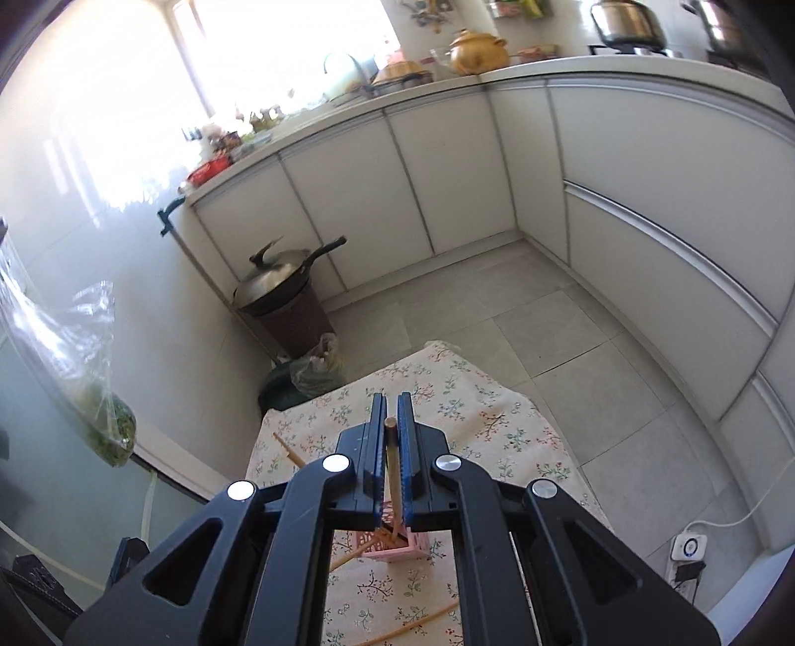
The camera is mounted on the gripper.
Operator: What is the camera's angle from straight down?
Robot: around 51°
